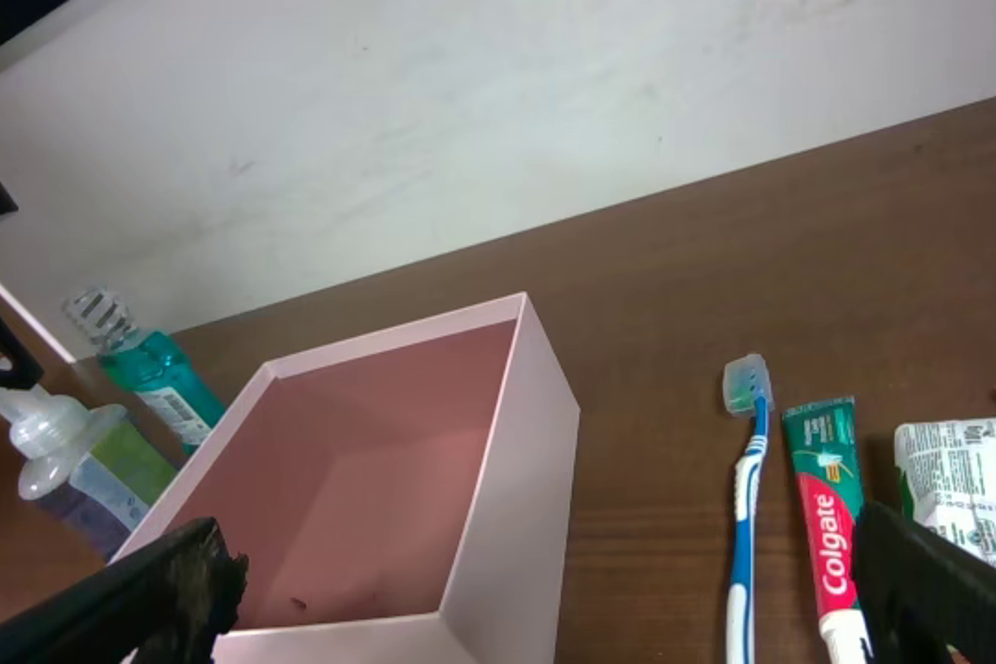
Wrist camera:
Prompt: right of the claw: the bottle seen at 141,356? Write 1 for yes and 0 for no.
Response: 0

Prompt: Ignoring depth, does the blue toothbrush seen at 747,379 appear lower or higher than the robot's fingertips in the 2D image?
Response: higher

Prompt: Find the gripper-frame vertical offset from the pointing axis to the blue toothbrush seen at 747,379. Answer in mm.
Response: down: 89mm

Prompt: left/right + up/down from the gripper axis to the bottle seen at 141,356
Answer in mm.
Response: left: 265mm, down: 119mm

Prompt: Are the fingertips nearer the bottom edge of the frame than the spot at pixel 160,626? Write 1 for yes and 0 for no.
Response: 0

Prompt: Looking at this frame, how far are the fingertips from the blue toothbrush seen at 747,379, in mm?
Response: 266mm

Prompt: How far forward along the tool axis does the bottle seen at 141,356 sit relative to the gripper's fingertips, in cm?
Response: 29.8cm

